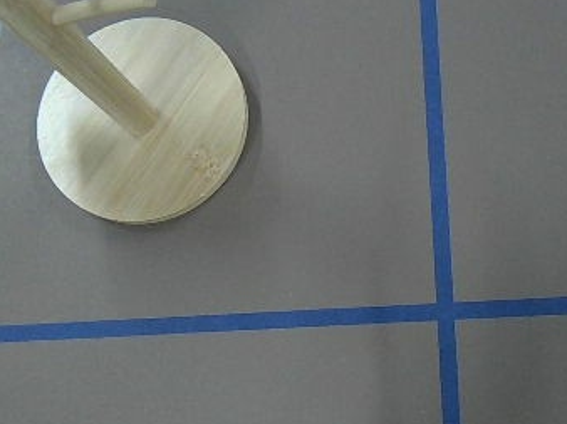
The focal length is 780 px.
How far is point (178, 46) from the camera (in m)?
0.47
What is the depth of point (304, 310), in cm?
45.2
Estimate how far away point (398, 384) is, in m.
0.44
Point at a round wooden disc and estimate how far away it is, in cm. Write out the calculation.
Location: (128, 178)
Edge pixels: (68, 197), (219, 47)
Span in pixels = sqrt((219 - 68)^2 + (197 - 47)^2) = 213 px
Actual span: about 12.6 cm
Distance from the camera = focal length * actual span / span in pixels = 780 * 12.6 / 213 = 46.1 cm
